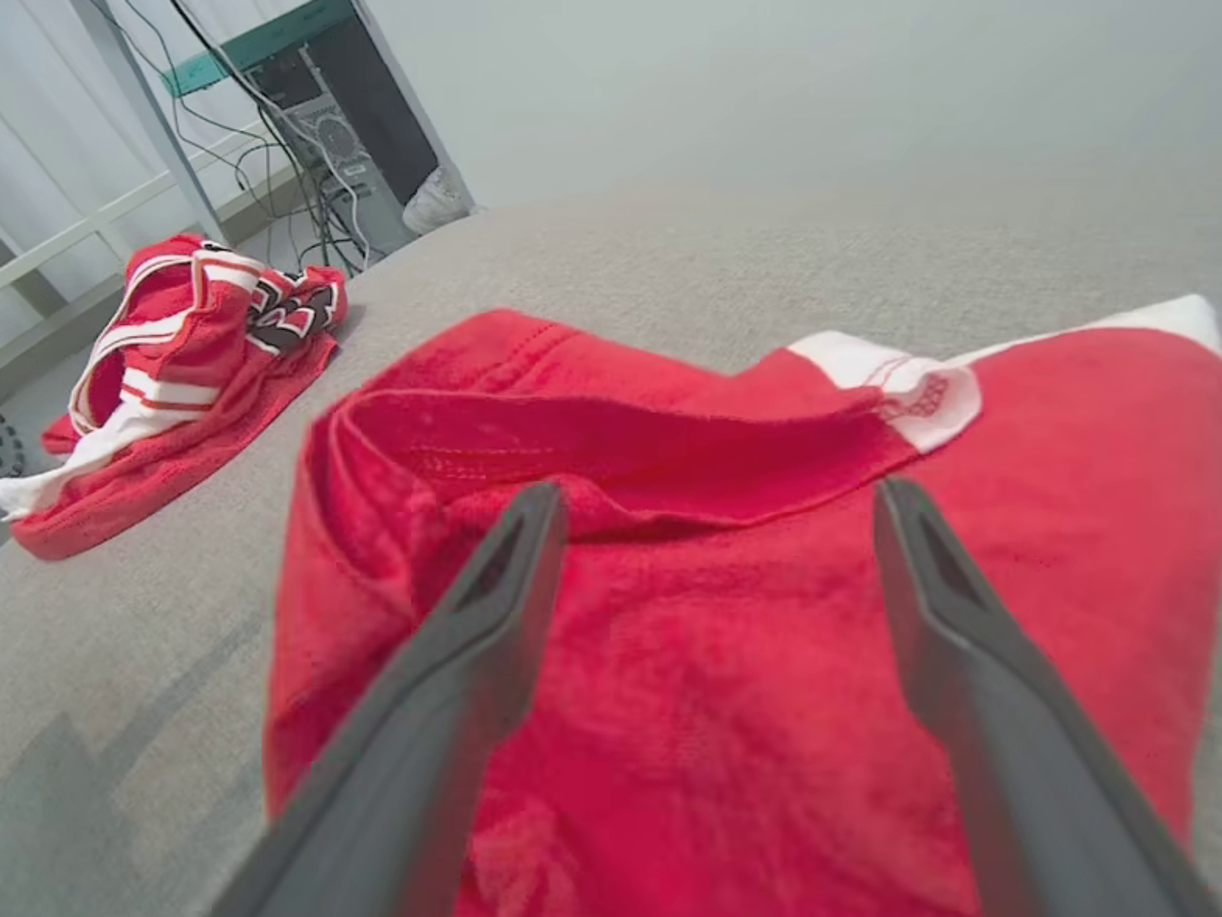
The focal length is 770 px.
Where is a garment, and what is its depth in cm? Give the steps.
Position in the image: (215, 346)
Edges: (63, 558), (261, 263)
Apparent size = √((261 - 63)² + (558 - 263)²) = 355 px
Physical size ≈ 16.7 cm
Distance = focal length × physical size / apparent size = 770 × 16.7 / 355 = 36.2 cm
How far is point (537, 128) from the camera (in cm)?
86.2
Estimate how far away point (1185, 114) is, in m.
0.530
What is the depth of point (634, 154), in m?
0.820
